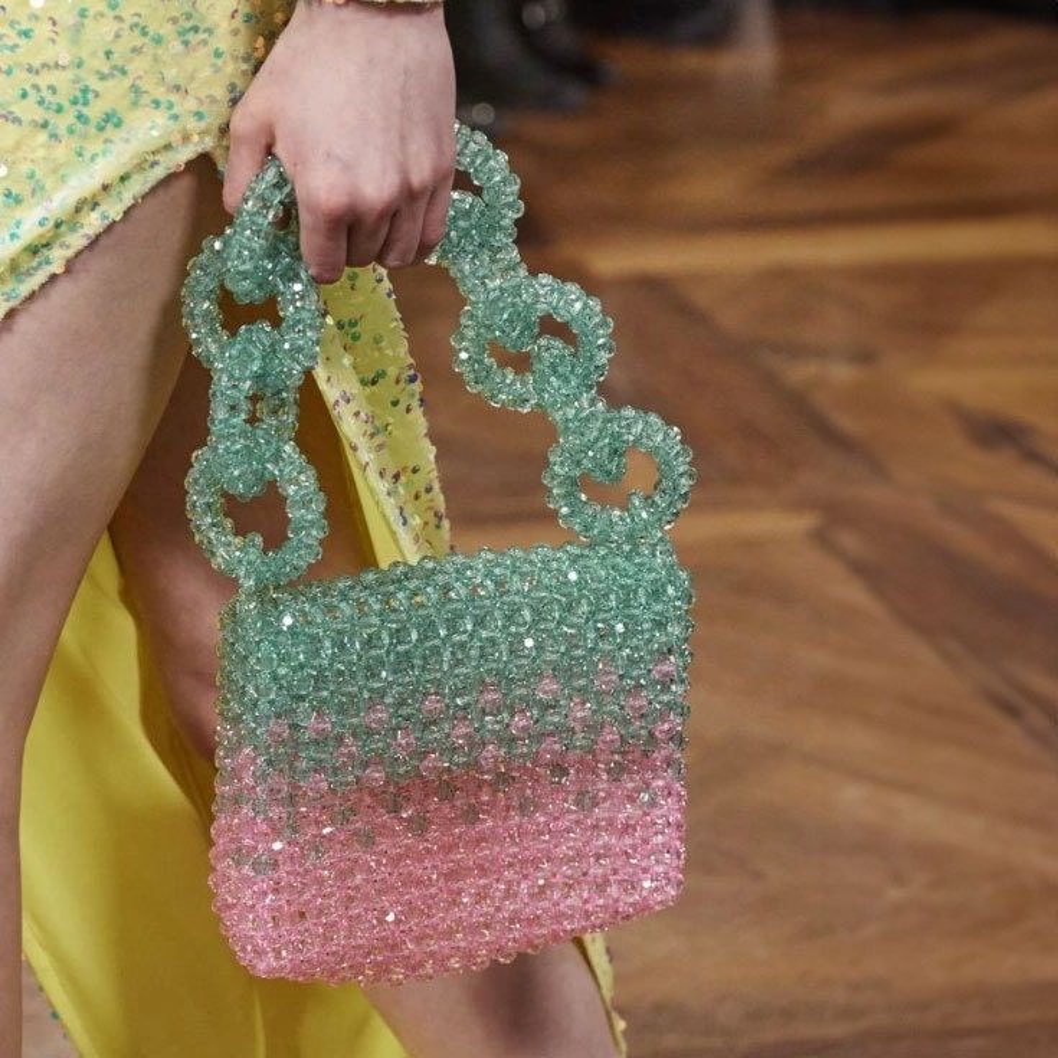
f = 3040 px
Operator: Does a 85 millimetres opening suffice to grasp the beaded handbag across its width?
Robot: No.
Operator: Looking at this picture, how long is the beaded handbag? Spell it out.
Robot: Three hundred thirty millimetres.
